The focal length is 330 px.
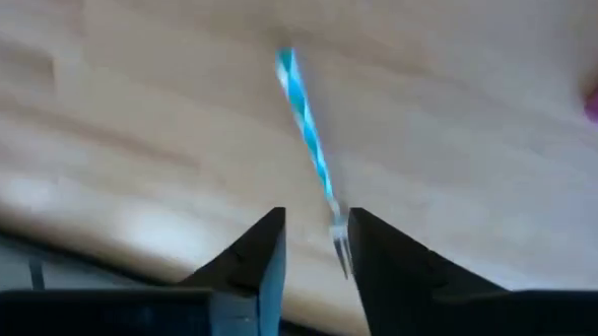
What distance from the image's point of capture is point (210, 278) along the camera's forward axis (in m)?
0.061

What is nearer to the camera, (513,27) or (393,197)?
(513,27)

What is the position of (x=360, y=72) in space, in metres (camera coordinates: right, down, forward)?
(0.036, -0.056, 0.193)

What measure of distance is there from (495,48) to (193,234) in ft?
0.825

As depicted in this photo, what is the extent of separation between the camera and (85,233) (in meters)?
0.298

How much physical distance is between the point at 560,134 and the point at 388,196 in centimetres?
10.7

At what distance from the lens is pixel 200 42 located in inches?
7.77

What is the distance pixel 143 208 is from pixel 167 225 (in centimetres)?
2.4

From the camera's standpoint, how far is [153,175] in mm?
253

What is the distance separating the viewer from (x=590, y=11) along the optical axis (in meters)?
0.162

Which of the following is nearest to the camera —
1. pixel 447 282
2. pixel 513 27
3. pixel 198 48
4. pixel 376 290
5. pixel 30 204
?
pixel 447 282

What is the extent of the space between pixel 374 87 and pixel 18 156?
0.286 meters

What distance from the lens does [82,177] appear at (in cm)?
26.5

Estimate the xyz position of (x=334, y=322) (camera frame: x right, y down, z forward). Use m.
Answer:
(0.033, 0.144, 0.306)

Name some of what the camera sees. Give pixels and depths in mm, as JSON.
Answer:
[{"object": "fork", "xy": [307, 134], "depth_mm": 212}]

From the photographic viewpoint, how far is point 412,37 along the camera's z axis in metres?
0.179

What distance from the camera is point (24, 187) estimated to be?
0.280 meters
